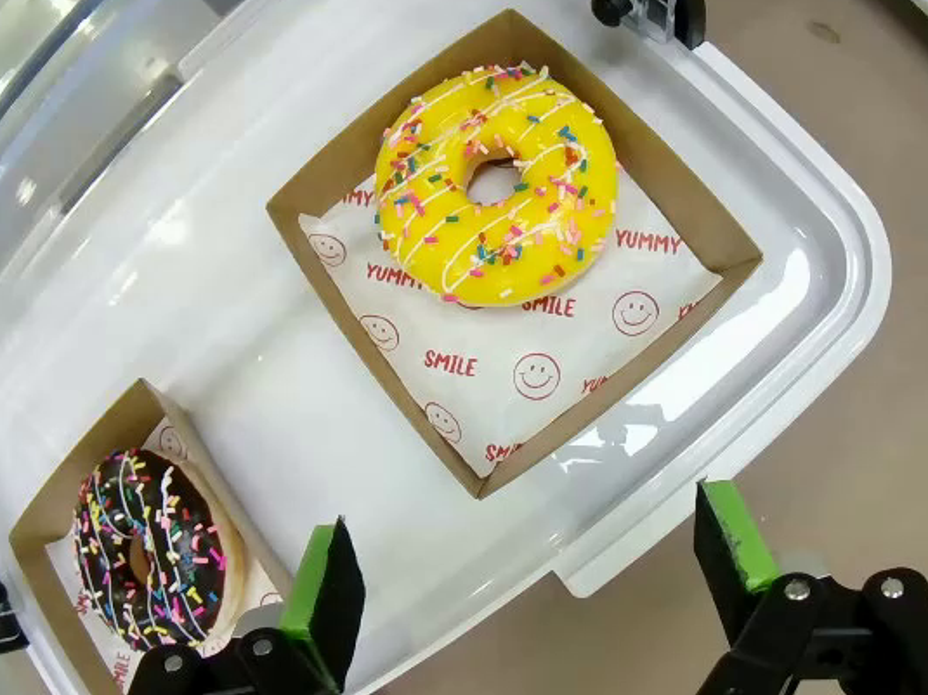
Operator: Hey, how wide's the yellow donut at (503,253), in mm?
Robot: About 87 millimeters
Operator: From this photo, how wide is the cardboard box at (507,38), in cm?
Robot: About 13.5 centimeters
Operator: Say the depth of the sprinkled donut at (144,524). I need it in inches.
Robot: About 8.7 inches
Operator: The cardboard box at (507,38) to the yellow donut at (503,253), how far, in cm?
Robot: About 9.6 centimeters
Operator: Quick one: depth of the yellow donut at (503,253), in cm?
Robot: About 21.4 centimeters
